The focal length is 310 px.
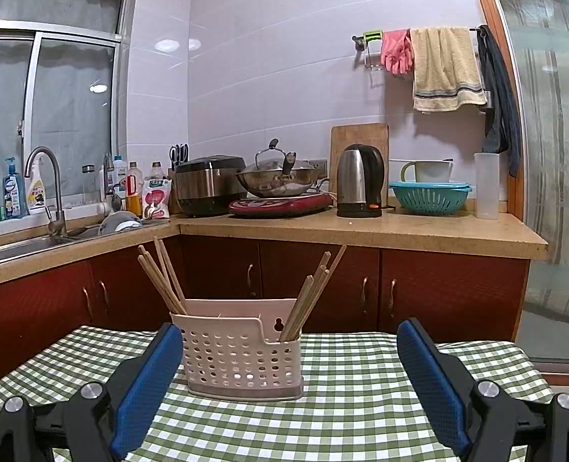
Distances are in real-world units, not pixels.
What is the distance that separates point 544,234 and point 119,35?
249.6 centimetres

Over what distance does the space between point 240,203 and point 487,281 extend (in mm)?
829

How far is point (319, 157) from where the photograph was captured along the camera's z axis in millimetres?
1379

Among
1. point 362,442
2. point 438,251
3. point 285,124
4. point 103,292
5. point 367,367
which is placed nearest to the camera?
point 362,442

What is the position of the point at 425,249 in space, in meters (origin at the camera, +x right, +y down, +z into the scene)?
(0.320, 0.039, 0.652)

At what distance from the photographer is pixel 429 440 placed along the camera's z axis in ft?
0.976

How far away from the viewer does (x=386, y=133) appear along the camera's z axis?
117.8 centimetres

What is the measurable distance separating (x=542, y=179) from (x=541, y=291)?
1.730 feet

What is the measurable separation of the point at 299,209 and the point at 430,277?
0.503 meters

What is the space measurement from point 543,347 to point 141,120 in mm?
2472

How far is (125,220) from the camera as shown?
3.540 feet

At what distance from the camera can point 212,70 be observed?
163.3 centimetres

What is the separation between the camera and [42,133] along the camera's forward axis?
3.839ft

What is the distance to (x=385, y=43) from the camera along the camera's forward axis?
40.13 inches

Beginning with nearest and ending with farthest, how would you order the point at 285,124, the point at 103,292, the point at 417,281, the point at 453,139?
1. the point at 417,281
2. the point at 103,292
3. the point at 453,139
4. the point at 285,124

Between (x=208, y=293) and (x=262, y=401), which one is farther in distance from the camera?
(x=208, y=293)

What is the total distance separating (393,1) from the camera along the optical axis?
104.2 centimetres

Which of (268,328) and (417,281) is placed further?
(417,281)

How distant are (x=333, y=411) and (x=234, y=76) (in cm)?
166.1

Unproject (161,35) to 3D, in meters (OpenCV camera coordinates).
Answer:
(-0.761, -1.224, 1.531)

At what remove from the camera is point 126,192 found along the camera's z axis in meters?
1.315

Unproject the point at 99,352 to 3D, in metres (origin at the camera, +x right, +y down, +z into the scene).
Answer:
(-0.403, 0.258, 0.545)
